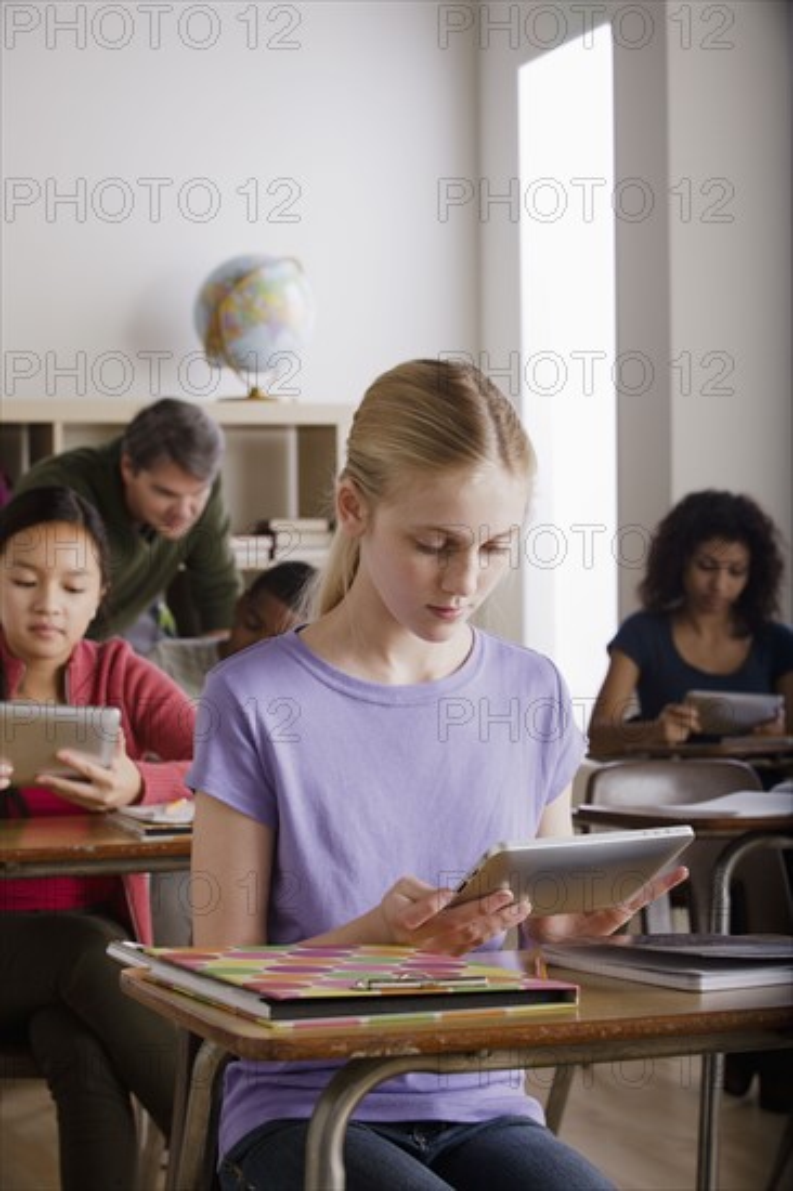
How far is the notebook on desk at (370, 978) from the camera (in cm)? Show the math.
Opposite edges: (146, 978), (577, 987)
Actual size ≈ 31.0 cm
Size in pixels = √((577 - 146)² + (987 - 978)²) = 431 px
Focal length ≈ 1870 px
Distance = focal length × actual size / size in pixels = 1870 × 31.0 / 431 = 134.5 cm
